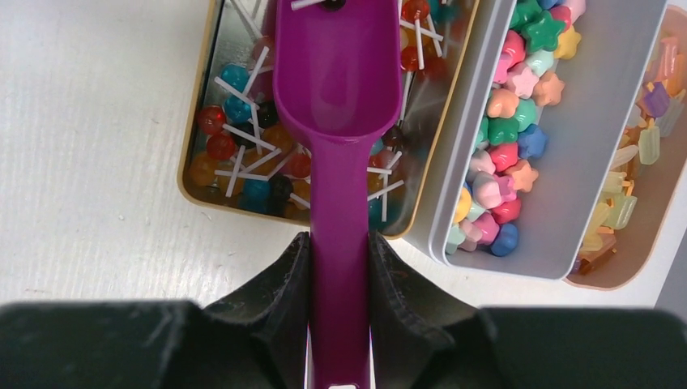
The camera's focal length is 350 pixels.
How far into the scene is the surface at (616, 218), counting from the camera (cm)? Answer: 26.4
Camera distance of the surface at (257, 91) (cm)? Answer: 18.4
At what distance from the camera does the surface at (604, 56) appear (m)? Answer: 0.216
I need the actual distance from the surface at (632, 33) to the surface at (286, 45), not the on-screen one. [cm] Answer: 20.2
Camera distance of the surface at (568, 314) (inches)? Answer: 1.3
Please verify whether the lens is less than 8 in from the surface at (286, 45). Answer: yes
